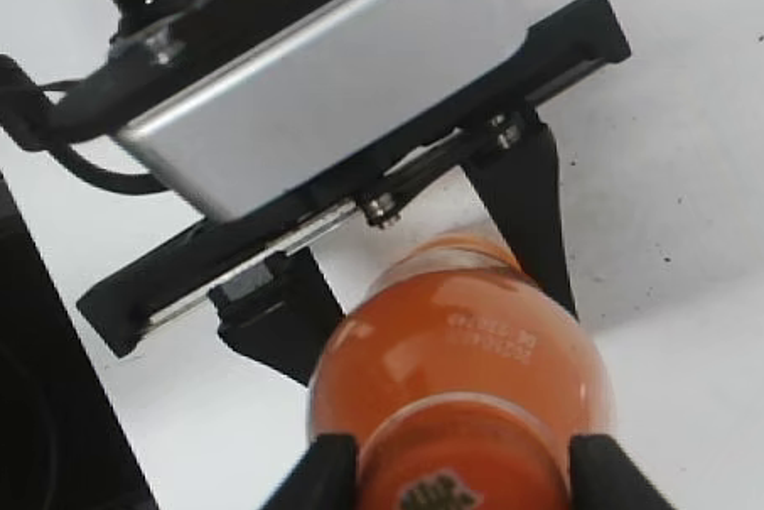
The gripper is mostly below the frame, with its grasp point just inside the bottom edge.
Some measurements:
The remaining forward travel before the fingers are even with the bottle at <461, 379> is 2.8 cm.
